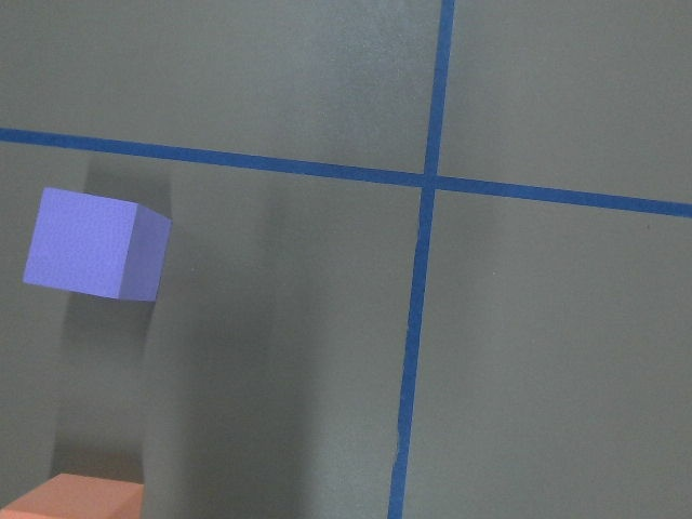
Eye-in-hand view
Estimate the distance from the camera to the point at column 478, row 360. Use centimeters.
36.5 cm.
Checking: how far is the point at column 5, row 157 from my camera right now, in centimeters?
37.8 cm.
What's the straight distance from the point at column 478, row 360 over to the point at column 646, row 254, in centimeters?
15.0 cm.
What's the spatial distance between the point at column 523, row 281 and the point at column 160, row 425, in centimeters?
28.5 cm.
The point at column 643, row 480 is how far from the camera, in centimeters?
35.7 cm.
How far does the point at column 160, row 425 lie from the point of view of this shot, in centimeters?
35.9 cm.
The point at column 646, row 254 is how far from the camera, in centimeters?
37.2 cm.
